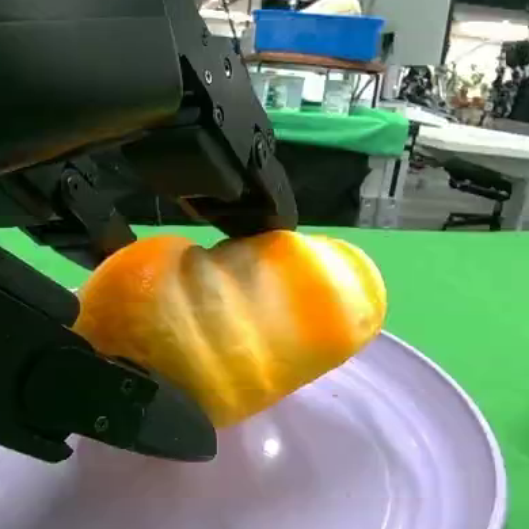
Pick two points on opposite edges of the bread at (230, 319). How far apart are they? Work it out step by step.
Real span ≈ 4.8 cm
Opposite edges: (226, 241), (236, 423)
Apparent span = √((236 - 226)² + (423 - 241)²) = 182 px
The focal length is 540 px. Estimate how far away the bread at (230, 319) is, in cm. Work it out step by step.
Distance = focal length × real span / apparent span = 540 × 4.8 / 182 = 14.2 cm
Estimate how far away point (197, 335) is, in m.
0.130
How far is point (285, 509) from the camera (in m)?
0.166
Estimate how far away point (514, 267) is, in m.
0.436
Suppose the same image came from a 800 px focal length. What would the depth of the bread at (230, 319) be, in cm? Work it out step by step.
Distance = focal length × real span / apparent span = 800 × 4.8 / 182 = 21.1 cm
